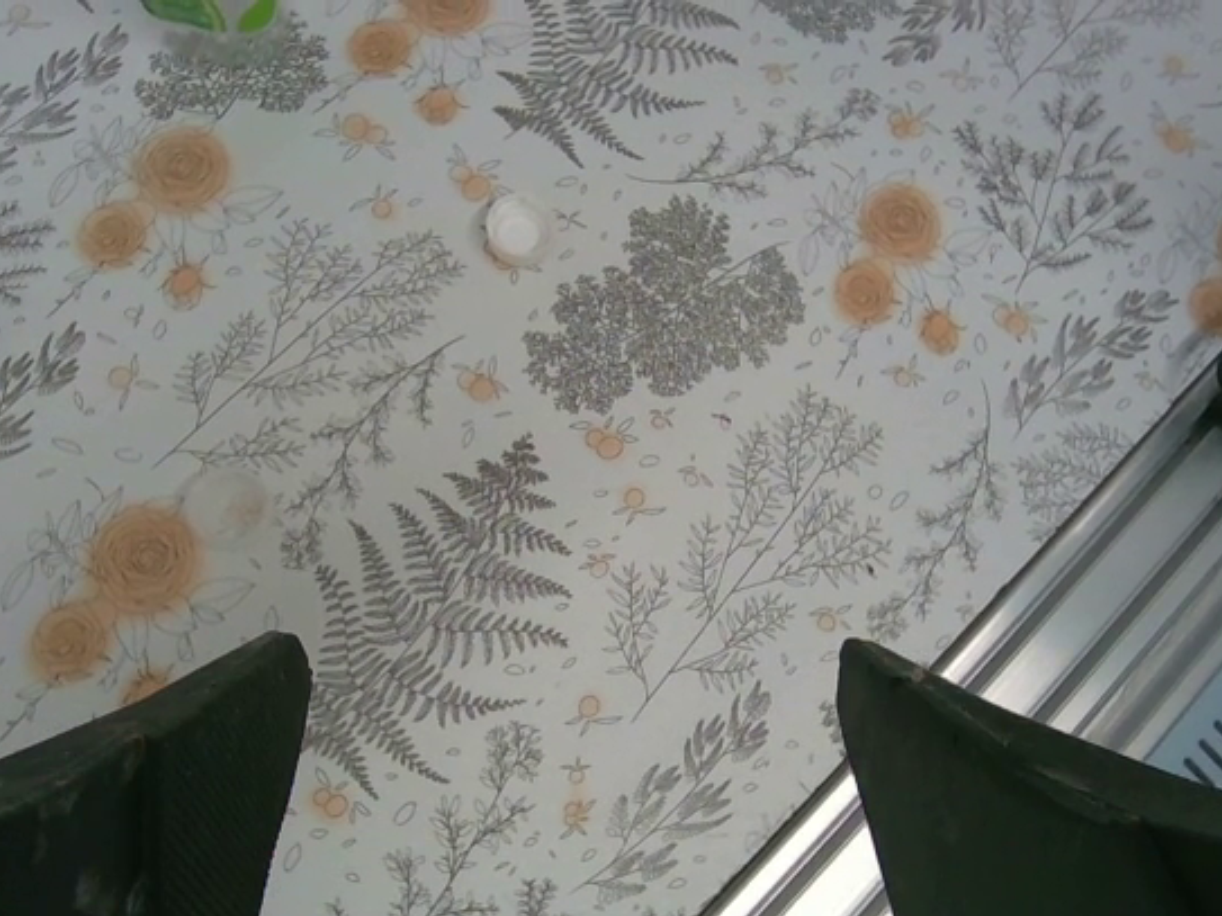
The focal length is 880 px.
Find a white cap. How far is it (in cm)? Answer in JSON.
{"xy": [520, 230], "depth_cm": 39.0}
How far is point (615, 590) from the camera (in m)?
0.367
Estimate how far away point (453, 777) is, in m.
0.348
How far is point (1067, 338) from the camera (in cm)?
40.9
